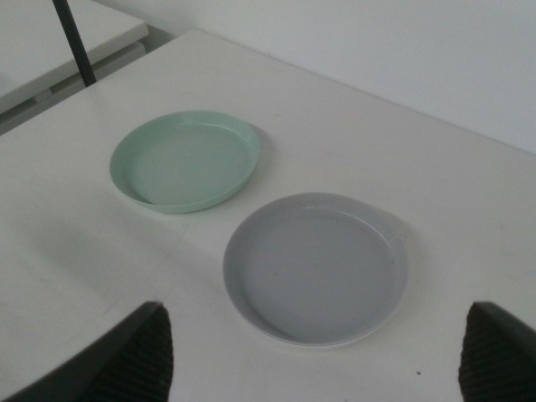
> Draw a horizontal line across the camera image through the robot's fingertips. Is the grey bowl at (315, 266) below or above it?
above
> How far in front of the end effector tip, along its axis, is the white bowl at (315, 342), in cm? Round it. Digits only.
29
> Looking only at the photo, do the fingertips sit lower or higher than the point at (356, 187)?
lower
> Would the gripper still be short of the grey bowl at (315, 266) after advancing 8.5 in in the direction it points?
yes
